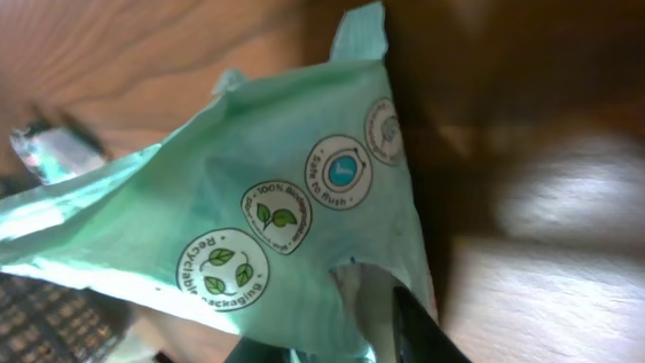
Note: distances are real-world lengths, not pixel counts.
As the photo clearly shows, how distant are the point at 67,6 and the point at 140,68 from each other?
0.06 metres

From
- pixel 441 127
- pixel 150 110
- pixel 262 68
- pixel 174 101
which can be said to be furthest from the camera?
pixel 150 110

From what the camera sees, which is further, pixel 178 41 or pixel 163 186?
pixel 178 41

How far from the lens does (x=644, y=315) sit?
0.07 metres

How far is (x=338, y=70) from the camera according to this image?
0.07m

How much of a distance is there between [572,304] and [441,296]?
0.116ft

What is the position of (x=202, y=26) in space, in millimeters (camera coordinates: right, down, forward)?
(-38, -49, 119)

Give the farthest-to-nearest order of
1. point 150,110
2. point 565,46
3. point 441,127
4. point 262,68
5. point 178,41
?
point 150,110 > point 178,41 > point 262,68 > point 441,127 > point 565,46

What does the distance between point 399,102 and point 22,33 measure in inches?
11.01

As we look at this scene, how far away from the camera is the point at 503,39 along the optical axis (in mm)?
65

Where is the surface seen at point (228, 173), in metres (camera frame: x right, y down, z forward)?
(-0.017, -0.001, 0.067)

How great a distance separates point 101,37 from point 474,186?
0.574 ft

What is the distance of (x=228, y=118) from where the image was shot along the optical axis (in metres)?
0.07

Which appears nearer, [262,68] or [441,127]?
[441,127]

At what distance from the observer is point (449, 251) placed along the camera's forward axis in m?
0.10

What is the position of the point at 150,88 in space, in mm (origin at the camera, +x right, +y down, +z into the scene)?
(-76, -41, 166)

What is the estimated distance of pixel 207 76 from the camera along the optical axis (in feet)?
0.43

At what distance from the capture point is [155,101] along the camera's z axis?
0.552ft

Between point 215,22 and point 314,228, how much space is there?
77 mm

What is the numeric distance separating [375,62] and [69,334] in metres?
0.72

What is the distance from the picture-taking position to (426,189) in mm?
94

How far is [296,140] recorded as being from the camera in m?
0.07

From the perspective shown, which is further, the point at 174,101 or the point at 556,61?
the point at 174,101
